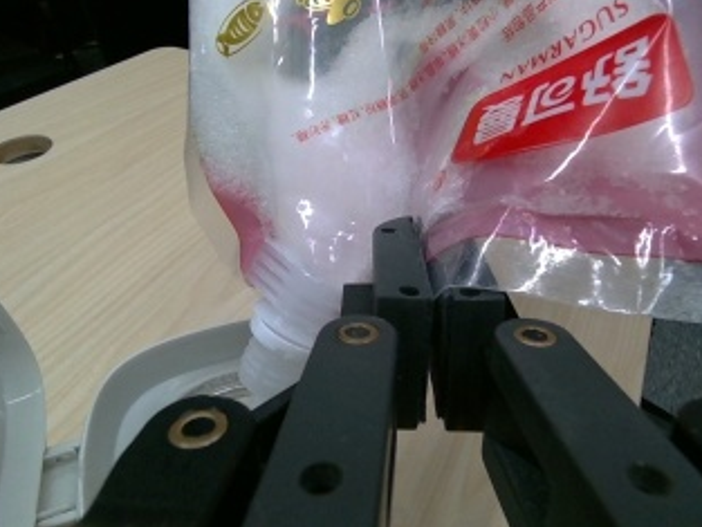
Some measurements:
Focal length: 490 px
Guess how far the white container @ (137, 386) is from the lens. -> 0.16 m
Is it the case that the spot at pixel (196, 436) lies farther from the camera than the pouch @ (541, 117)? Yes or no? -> no
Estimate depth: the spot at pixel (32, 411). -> 0.14 m
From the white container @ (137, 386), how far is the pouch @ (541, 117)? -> 0.14 m
